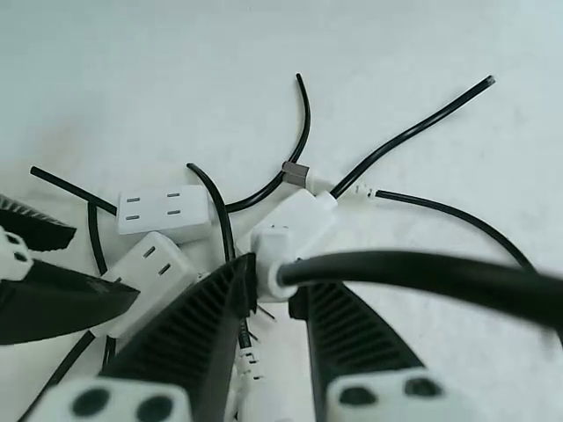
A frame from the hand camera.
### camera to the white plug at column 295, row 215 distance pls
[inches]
8.4

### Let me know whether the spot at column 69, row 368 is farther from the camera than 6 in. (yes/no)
yes

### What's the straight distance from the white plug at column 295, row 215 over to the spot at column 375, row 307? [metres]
0.062

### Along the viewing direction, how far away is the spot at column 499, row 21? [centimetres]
28.1

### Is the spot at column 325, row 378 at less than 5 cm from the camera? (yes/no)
no

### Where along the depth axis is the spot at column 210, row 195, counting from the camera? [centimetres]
23.3

